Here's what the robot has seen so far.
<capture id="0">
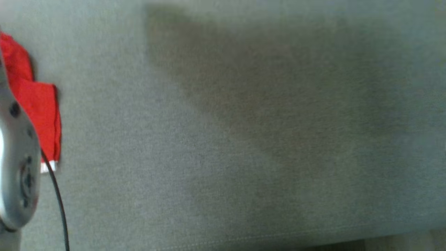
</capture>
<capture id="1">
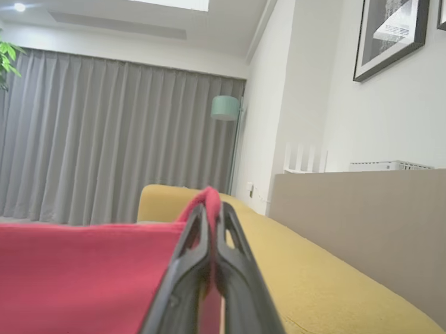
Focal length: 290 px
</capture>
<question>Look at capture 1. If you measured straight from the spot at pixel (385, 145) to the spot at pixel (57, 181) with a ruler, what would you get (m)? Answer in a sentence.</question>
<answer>I'd say 3.50 m.</answer>
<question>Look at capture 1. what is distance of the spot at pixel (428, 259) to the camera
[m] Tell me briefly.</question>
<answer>0.52 m or so.</answer>
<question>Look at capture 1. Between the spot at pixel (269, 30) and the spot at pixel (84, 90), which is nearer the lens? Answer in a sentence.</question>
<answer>I'd say the spot at pixel (269, 30).</answer>
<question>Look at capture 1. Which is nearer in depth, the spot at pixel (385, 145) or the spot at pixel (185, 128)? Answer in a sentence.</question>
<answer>It looks like the spot at pixel (385, 145) is nearer.</answer>
